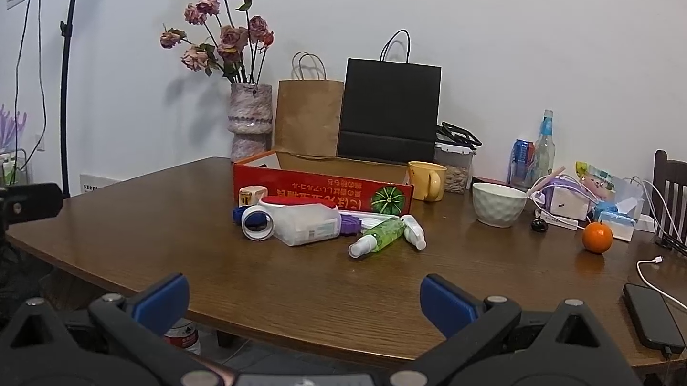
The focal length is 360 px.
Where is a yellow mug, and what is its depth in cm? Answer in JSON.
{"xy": [428, 176], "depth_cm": 77.3}
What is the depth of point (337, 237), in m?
0.537
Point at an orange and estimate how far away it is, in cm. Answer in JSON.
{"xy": [597, 236], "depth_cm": 48.8}
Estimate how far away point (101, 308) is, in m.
0.078
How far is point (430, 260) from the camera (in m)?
0.470
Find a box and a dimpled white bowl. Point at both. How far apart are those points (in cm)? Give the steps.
Box: pixel (354, 185), depth ≈ 62.0 cm
Dimpled white bowl: pixel (500, 204), depth ≈ 60.8 cm
Gap in the image plane ≈ 28.9 cm
Depth gap = 62.0 - 60.8 = 1.2 cm
Straight-line distance = √(gap in the image plane² + depth gap²) = √(28.9² + 1.2²) = 28.9 cm
